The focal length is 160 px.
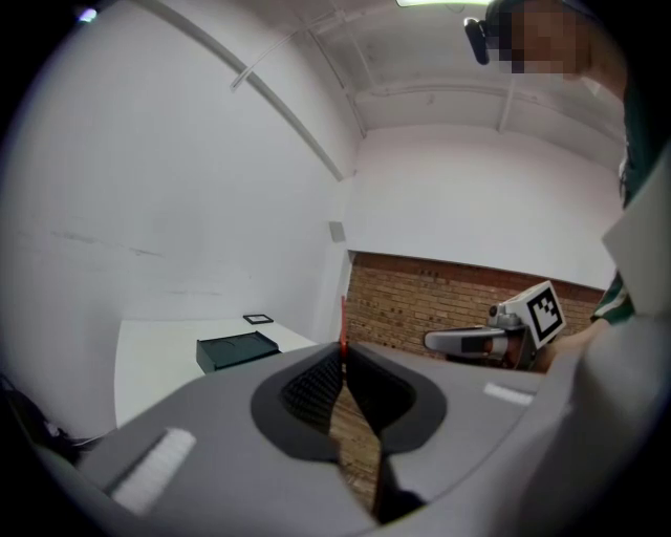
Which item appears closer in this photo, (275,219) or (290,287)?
(275,219)

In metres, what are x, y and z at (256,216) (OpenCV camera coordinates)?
(-0.460, -0.294, 0.823)

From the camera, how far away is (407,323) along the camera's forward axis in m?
1.313

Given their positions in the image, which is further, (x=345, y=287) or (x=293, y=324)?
(x=345, y=287)

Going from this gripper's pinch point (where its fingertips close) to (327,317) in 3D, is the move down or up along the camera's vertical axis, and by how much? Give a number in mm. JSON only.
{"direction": "down", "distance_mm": 411}

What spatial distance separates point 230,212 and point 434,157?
1814 mm

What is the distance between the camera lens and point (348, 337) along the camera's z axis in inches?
60.17

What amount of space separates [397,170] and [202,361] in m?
1.923

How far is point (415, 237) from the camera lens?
123.7 centimetres

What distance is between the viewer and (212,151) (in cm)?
52.1

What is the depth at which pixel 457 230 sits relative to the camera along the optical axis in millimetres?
1095

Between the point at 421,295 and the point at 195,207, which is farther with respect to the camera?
the point at 421,295

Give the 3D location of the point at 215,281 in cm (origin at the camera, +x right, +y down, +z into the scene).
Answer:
(-60.5, 6.8, 67.5)

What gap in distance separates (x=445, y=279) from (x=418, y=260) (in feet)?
0.946

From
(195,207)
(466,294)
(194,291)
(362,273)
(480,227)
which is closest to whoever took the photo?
(195,207)

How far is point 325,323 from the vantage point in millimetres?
1447

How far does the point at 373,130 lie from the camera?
5.334 feet

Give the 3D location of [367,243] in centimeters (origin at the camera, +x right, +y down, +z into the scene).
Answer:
(27.7, -22.0, 140.9)

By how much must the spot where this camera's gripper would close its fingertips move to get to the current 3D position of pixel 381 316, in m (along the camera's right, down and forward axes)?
(0.409, 0.402, 1.320)

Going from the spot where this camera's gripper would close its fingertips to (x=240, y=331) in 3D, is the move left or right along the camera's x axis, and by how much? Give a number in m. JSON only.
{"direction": "left", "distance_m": 0.466}

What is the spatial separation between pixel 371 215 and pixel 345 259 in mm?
492

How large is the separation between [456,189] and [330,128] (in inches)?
49.01

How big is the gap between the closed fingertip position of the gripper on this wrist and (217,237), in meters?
0.825

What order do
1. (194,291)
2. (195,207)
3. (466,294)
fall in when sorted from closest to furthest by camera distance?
(195,207) → (194,291) → (466,294)

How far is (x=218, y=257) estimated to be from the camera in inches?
26.56

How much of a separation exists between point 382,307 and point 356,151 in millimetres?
1770

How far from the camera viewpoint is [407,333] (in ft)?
4.256
